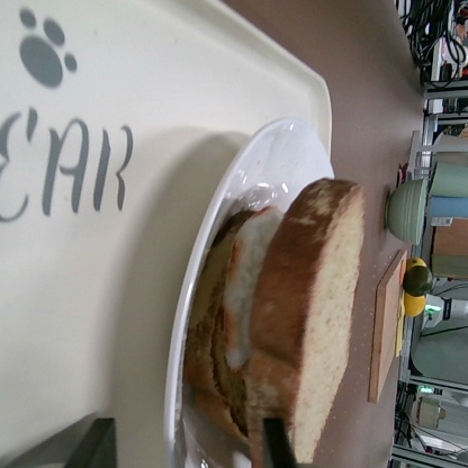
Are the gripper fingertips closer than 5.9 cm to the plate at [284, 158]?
No.
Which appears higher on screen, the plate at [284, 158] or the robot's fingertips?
The plate at [284, 158].
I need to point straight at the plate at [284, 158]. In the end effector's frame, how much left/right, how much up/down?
4.5 cm right, 11.7 cm up.
